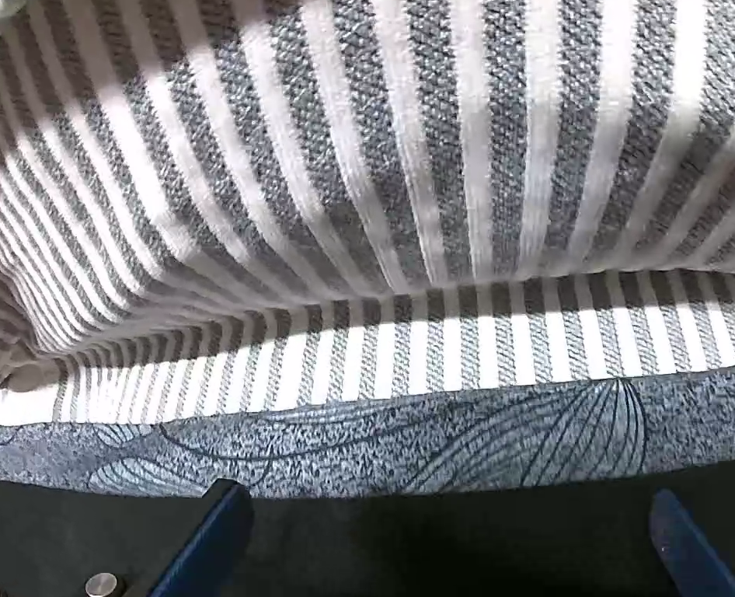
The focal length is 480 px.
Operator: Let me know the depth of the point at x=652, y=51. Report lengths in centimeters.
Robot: 6.9 cm
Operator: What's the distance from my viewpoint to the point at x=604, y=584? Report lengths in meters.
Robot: 0.091 m
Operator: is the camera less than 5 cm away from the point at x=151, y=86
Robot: No
